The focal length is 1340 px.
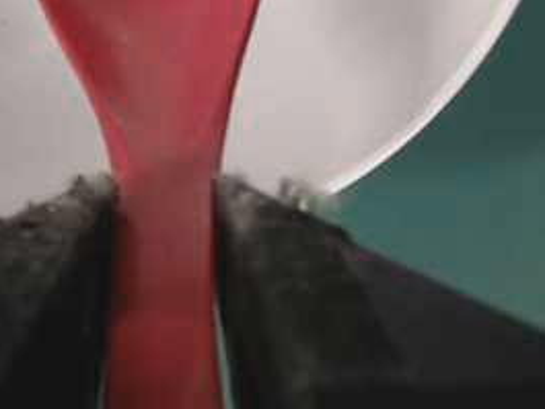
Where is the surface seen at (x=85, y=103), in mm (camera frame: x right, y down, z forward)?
(-32, -17, 230)

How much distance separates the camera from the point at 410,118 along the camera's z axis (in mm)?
208

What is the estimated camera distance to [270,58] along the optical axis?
9.25 inches

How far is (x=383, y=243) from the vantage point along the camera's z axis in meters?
0.294

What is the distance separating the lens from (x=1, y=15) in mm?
240

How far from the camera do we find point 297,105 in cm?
22.6

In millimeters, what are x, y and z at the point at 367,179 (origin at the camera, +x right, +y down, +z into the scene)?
(20, -5, 288)

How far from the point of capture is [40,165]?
8.64 inches

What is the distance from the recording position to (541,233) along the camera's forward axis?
0.948 ft

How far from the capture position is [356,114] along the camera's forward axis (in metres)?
0.217

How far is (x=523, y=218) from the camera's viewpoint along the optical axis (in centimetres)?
28.8

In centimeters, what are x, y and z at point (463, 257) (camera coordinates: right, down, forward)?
(4.1, 1.1, 29.3)
